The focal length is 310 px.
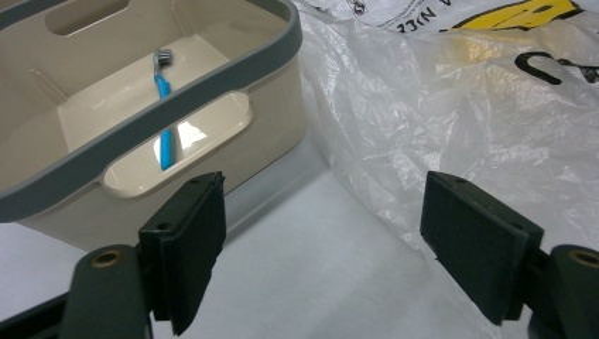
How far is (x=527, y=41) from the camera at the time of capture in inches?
10.05

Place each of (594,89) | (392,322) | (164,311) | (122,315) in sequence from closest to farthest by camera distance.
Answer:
(122,315), (164,311), (392,322), (594,89)

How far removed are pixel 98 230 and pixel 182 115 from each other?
0.261ft

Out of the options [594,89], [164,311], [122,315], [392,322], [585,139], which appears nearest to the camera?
[122,315]

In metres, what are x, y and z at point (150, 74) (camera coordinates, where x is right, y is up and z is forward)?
(-0.160, 0.103, 0.329)

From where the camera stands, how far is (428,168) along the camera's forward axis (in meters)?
0.201

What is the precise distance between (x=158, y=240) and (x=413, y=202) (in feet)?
0.521

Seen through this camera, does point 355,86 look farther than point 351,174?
Yes

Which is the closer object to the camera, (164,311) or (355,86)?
(164,311)

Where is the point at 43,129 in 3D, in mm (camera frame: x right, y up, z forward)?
(-226, 36, 268)

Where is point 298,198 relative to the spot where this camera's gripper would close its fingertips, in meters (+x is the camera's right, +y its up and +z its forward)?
(-0.010, -0.012, 0.091)

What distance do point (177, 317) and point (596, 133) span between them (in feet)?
0.846

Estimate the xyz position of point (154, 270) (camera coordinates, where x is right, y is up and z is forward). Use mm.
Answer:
(-32, -22, 67)

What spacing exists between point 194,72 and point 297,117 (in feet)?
0.531

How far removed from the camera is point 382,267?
168mm

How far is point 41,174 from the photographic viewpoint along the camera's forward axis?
0.425 ft

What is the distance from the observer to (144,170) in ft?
0.788

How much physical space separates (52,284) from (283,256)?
152 mm

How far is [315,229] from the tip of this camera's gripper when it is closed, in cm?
8.1

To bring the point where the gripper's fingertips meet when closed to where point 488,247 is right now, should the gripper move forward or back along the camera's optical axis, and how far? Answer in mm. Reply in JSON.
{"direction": "back", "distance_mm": 39}

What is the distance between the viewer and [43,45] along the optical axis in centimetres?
30.0

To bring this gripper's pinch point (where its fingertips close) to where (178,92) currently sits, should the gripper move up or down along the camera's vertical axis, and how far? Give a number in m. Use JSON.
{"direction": "up", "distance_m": 0.044}

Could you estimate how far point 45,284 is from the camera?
19.7 centimetres

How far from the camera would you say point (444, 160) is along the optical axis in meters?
0.203

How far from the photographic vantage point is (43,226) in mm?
145

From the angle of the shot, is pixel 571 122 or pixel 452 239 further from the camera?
pixel 571 122

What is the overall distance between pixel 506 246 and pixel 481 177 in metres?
0.140
